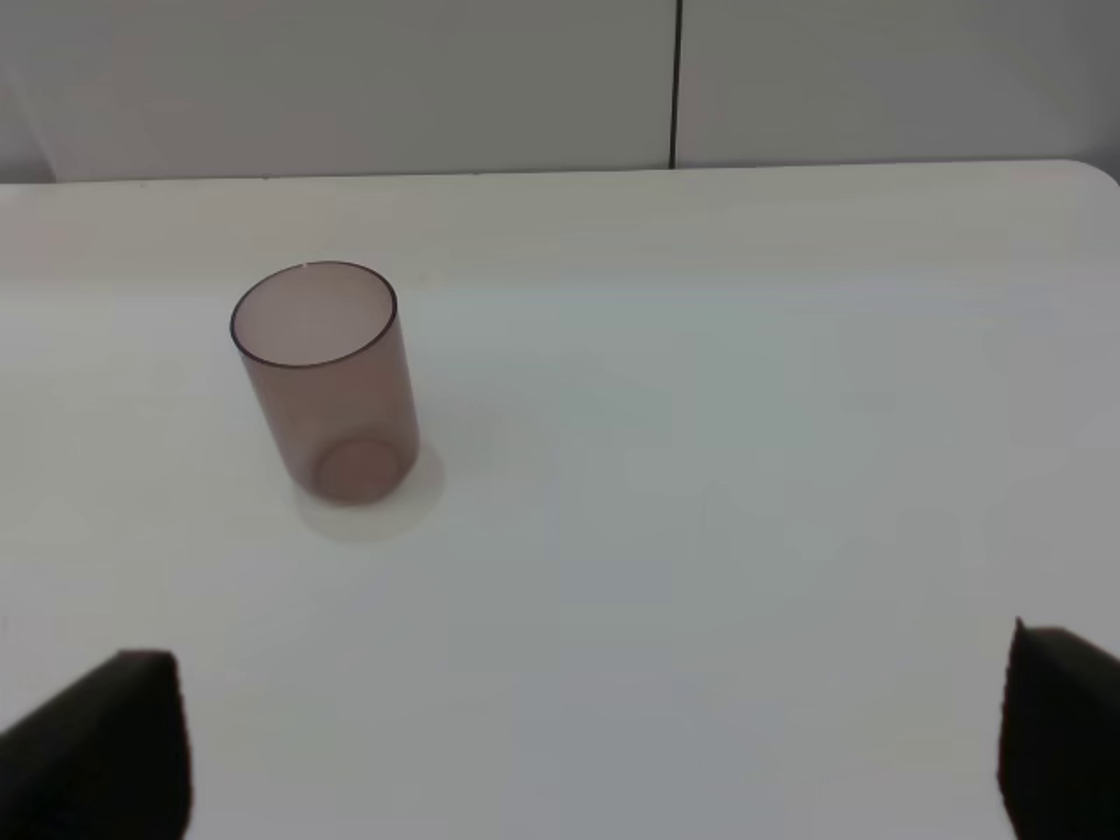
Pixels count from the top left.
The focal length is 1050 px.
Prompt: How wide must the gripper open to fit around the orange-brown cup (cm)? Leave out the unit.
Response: 6.2

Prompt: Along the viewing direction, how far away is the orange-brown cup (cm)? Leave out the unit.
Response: 48.3

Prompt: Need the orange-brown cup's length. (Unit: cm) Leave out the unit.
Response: 10.8

